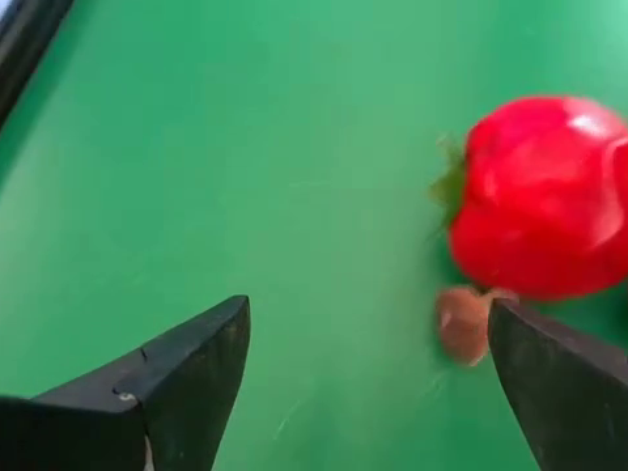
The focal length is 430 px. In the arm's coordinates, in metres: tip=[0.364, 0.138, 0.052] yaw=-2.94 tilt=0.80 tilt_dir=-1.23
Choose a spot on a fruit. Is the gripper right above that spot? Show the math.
Fruit: pixel (544, 194)
Going straight down, the gripper lands at: (385, 356)
Error right in the image ≈ 0.051 m
Error up in the image ≈ 0.034 m
Image right, in the arm's axes = (cos(yaw), sin(yaw)) = (cos(-2.94), sin(-2.94)) = (-0.980, -0.200)
Image up, in the arm's axes = (-sin(yaw), cos(yaw)) = (0.200, -0.980)
Move = error right × image right + error up × image up = 0.051 × (-0.980, -0.200) + 0.034 × (0.200, -0.980) = (-0.043, -0.044) m
Target = tip + move = (0.364, 0.138) + (-0.043, -0.044) = (0.321, 0.094) m
Distance to move = √((-0.043)² + (-0.044)²) = 0.062 m
Lined up (within 0.02 m)? 0.062 ≥ 0.02, so no
